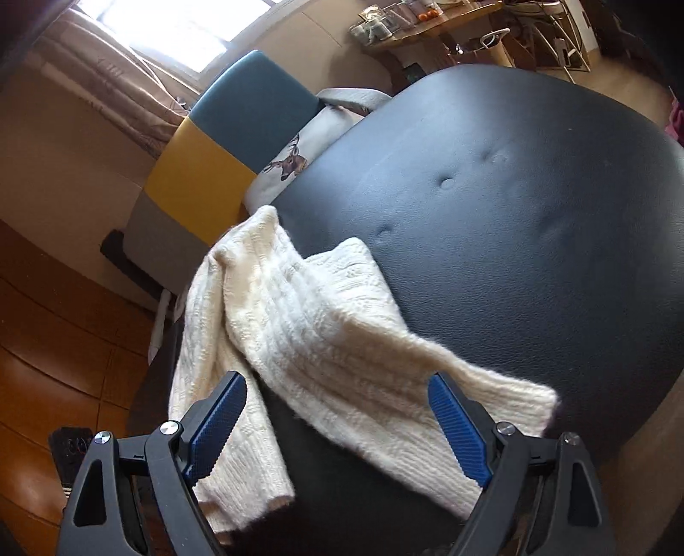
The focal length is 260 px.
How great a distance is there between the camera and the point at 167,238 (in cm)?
99.1

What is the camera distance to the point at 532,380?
0.379ft

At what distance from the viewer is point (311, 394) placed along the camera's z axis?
7.86 inches

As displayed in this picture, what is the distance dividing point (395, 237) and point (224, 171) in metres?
0.905

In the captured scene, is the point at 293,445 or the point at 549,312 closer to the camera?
the point at 549,312

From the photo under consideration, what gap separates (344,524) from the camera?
0.141m

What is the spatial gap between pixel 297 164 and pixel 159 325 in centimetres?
92.0

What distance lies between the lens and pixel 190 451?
0.063 m

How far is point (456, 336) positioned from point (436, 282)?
4.8 cm

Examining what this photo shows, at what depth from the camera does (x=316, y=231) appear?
0.338 meters

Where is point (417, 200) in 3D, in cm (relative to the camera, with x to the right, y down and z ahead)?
(7.9, -9.6, 24.0)

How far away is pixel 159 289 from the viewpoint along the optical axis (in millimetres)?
1181

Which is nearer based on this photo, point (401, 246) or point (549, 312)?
point (549, 312)

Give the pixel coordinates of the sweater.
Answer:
(325, 342)

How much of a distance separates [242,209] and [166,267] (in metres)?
0.504

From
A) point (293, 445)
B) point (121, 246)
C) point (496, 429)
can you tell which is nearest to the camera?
point (496, 429)

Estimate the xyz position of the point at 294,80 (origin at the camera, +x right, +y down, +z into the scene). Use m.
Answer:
(-0.154, -0.790, 0.704)

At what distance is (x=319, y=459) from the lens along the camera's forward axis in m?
0.183
